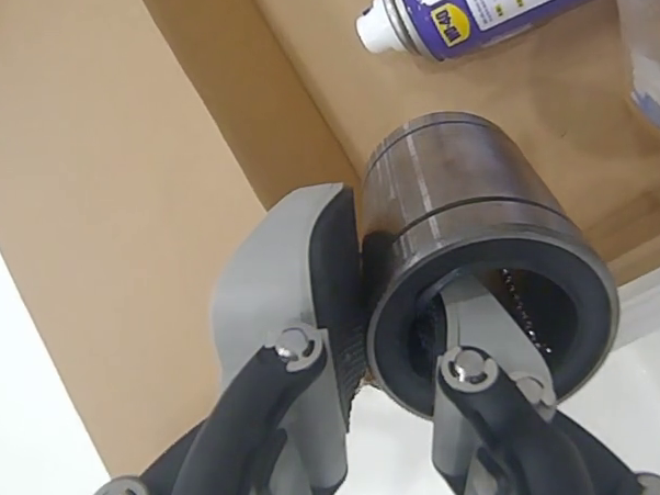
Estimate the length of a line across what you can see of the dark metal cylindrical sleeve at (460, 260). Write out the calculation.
Actual size ≈ 4.5 cm
Edge pixels: (361, 275), (586, 241)
Size in pixels = √((586 - 361)² + (275 - 241)²) = 228 px
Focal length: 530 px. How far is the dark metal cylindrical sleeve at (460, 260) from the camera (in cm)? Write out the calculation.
Distance = focal length · actual size / size in pixels = 530 · 4.5 / 228 = 10.5 cm
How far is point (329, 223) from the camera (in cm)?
10.3
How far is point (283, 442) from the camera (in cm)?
8.1
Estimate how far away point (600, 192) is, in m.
0.209
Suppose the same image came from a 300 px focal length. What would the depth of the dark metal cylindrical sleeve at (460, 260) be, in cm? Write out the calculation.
Distance = focal length · actual size / size in pixels = 300 · 4.5 / 228 = 5.9 cm
